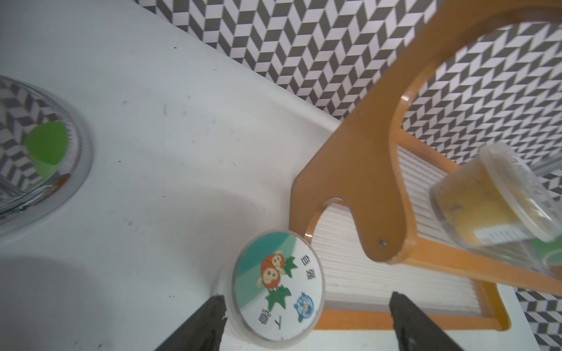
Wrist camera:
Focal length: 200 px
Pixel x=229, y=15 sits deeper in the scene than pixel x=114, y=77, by 79mm.
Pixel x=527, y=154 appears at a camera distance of 577mm.
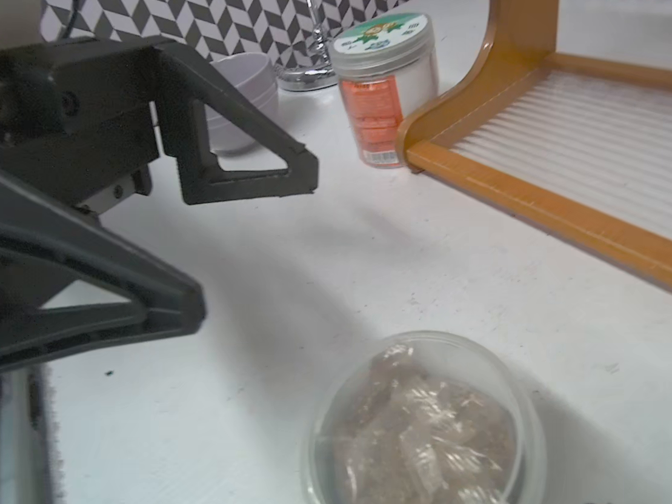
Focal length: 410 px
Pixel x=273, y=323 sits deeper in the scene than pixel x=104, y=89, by 76mm.
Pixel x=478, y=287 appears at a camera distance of 228mm.
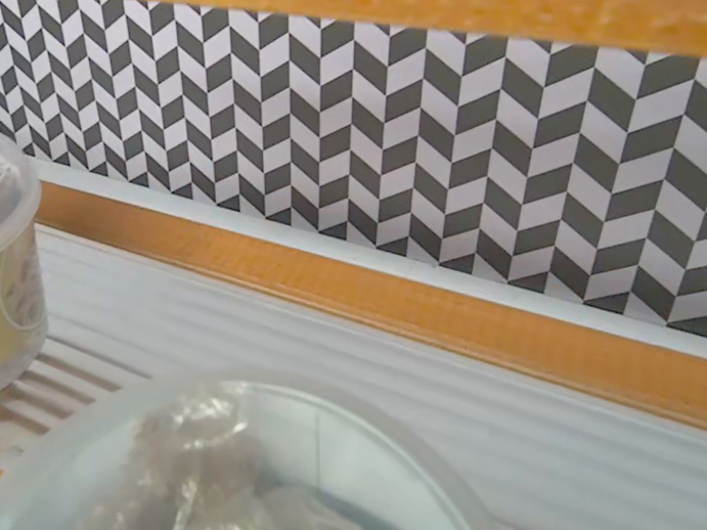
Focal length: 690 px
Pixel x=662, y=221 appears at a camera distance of 473mm.
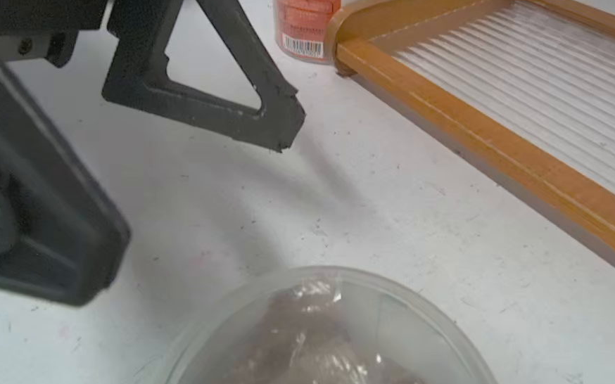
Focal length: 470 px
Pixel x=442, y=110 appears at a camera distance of 246mm.
